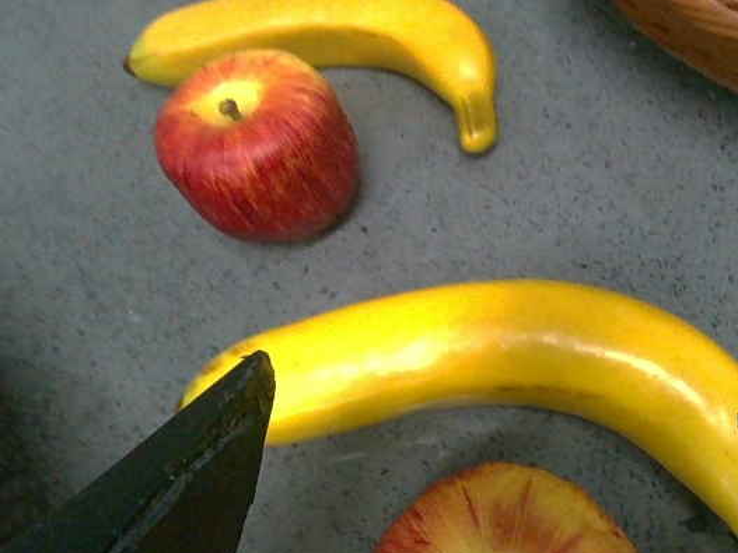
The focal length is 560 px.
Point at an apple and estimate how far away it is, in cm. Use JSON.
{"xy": [256, 143], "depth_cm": 18.4}
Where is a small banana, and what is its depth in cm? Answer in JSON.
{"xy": [333, 18], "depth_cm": 26.4}
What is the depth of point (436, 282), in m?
0.22
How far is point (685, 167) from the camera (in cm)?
23.6
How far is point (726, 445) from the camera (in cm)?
14.5
